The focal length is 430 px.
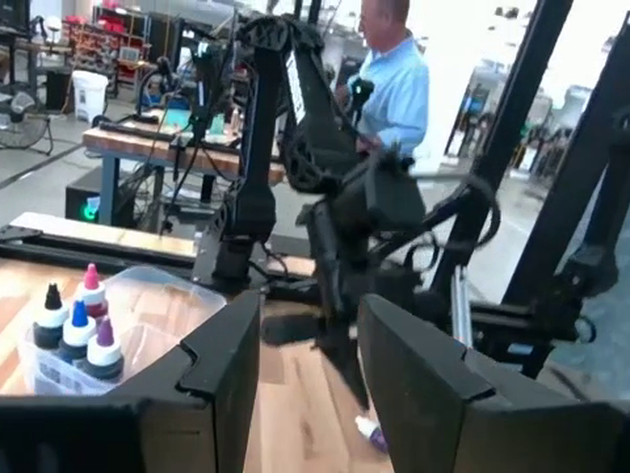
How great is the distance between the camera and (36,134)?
3.996m

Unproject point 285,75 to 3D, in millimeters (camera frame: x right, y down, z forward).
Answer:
(-38, -202, 533)

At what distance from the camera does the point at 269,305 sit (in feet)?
2.289

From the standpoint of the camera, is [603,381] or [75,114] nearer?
[603,381]

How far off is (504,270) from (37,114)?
4.793 meters

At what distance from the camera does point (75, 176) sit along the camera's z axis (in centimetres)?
346.8

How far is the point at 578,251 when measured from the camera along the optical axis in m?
0.781

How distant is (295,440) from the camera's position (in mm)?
450

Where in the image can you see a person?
[393,79]

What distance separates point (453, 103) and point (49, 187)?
349.2 centimetres

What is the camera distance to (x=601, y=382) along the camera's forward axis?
2424 mm

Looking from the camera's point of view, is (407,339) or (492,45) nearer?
(407,339)

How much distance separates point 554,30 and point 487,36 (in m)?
3.971

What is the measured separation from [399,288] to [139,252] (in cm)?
49.7

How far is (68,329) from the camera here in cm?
36.9

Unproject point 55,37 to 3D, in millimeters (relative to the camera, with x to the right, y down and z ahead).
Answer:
(-2819, -2167, 4376)

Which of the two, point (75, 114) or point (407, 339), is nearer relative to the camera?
point (407, 339)

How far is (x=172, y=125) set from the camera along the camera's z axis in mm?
1957
